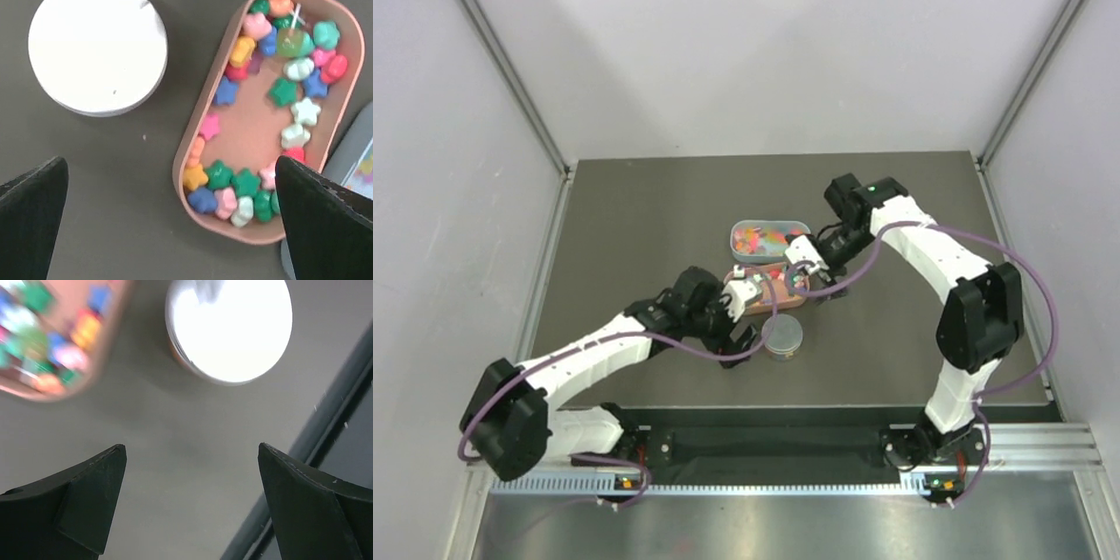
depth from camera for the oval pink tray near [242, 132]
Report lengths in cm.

30.4

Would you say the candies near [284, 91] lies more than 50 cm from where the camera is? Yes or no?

no

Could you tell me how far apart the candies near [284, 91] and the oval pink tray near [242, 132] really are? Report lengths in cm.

4.6

